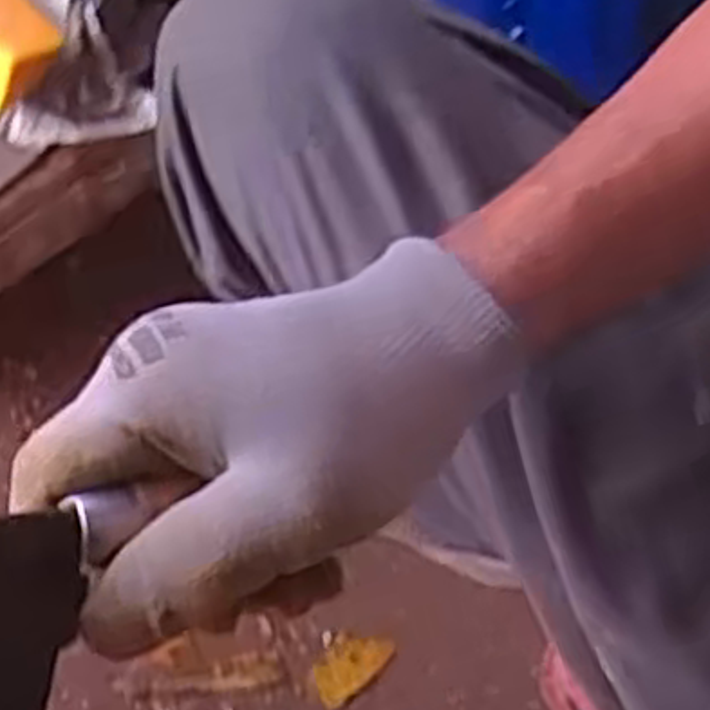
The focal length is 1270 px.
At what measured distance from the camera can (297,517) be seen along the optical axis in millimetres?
312

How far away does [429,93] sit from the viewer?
0.456m

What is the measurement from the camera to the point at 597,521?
44.1 cm

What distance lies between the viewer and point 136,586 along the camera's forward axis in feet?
1.013

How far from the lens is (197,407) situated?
31.7 cm

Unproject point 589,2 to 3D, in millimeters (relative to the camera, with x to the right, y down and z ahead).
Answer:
(99, -149, 546)

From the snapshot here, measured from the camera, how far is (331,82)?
0.453m

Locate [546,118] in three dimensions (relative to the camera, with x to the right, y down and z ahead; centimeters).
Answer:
(6.9, -8.6, 46.8)

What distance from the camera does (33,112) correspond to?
1.962 ft

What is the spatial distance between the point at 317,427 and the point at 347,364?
1.9 centimetres

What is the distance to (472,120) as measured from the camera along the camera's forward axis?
1.500ft

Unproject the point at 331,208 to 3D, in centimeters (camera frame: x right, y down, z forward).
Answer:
(-0.9, -5.3, 46.0)

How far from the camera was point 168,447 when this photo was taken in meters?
0.320

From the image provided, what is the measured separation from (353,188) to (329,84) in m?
0.038

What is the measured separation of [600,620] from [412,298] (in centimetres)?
15.8
